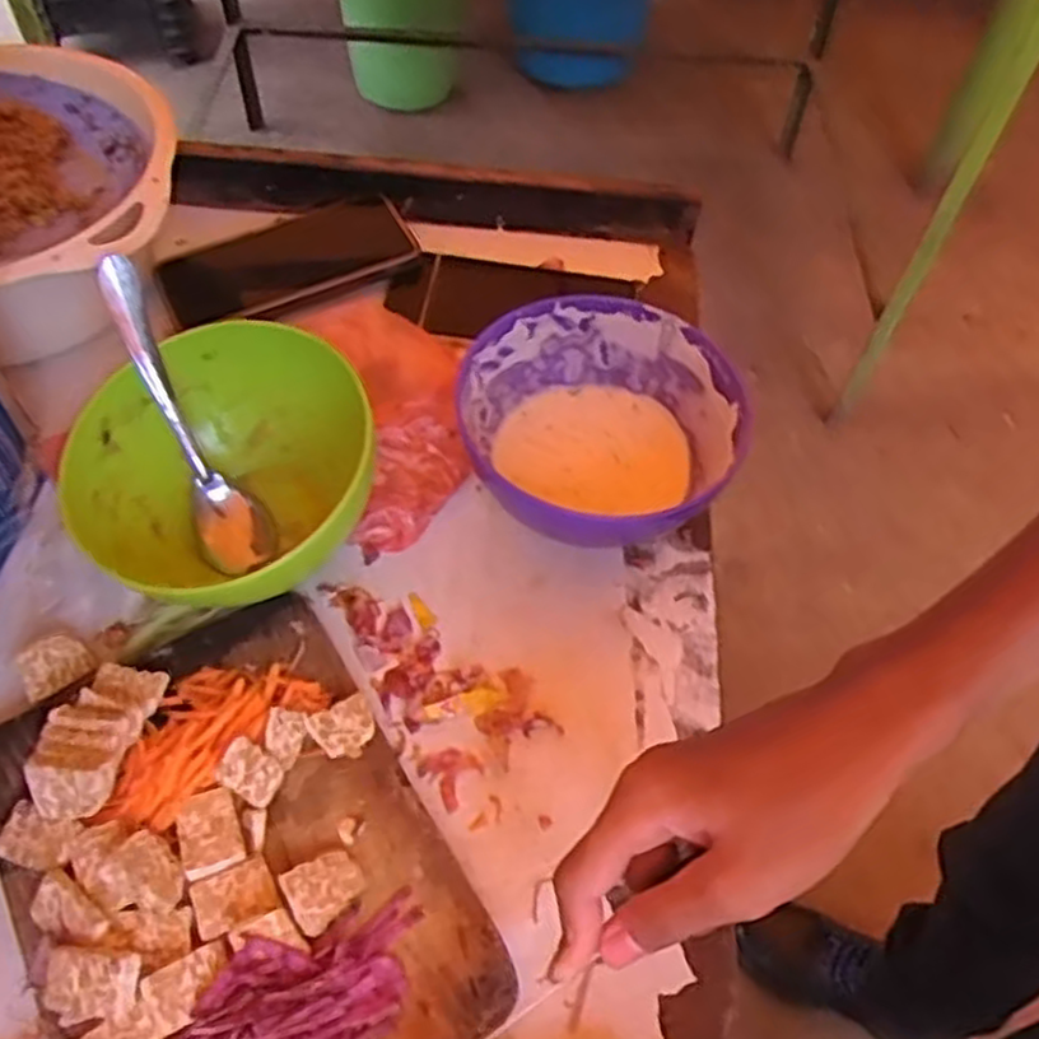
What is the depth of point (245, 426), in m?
0.428
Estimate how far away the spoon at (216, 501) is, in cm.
48.5
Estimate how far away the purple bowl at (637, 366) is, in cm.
50.9
